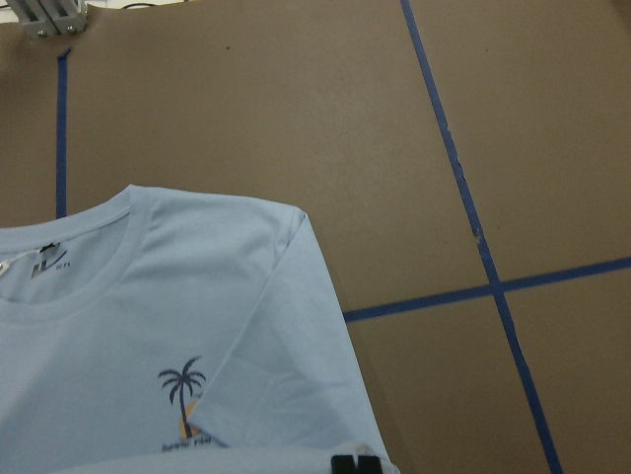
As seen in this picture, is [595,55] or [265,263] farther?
[595,55]

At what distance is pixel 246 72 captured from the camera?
19.96 inches

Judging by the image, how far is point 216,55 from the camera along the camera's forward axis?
20.27 inches

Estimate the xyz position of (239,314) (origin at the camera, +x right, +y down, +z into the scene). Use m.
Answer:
(-0.070, 0.071, 0.410)

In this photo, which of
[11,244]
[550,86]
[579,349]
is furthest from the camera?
[550,86]

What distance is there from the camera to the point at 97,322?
1.338 ft

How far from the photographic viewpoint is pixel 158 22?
1.744ft

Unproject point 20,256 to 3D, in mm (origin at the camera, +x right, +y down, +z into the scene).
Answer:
(-280, 20, 429)

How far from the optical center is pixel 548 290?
42.1cm

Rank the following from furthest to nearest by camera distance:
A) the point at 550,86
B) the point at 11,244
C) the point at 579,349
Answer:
the point at 550,86
the point at 11,244
the point at 579,349

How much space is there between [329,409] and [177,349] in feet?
0.46

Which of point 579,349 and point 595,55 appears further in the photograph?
point 595,55

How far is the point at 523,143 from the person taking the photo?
475 mm

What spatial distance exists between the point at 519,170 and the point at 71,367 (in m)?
0.46

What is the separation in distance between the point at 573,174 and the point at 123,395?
47.5 centimetres

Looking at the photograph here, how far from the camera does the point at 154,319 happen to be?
0.41 meters

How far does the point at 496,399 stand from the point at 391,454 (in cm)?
10.1

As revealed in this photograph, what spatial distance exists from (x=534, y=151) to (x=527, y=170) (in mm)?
25

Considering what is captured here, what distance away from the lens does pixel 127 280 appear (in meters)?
0.42

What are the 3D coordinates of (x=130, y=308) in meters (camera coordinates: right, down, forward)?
(-0.168, 0.066, 0.412)

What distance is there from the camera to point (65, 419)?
380 millimetres

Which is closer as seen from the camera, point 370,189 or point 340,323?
point 340,323

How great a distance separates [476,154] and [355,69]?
0.16m
